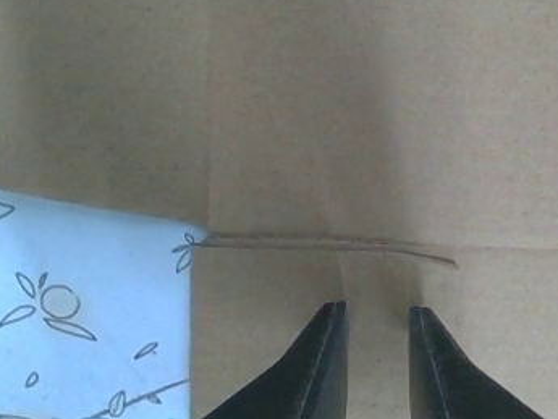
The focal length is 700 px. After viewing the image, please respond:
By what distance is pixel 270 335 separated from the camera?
155 mm

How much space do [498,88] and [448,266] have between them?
0.133ft

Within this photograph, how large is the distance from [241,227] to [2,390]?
6.3cm

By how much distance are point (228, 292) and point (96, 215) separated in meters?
0.031

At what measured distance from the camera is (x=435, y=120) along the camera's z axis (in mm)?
146

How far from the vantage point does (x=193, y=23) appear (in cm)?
14.2

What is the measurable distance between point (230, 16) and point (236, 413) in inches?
3.26

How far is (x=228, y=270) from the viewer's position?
153 millimetres

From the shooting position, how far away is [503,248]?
0.151 meters

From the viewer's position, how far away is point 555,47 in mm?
142

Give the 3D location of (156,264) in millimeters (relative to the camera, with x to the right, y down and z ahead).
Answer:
(-25, 12, 153)

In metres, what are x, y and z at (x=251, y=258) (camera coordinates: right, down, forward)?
(-0.005, 0.010, 0.152)

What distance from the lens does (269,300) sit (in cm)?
15.4

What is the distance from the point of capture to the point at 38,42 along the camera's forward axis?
144mm

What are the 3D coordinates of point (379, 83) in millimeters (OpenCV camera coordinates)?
(21, -26, 144)

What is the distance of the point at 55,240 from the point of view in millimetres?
152
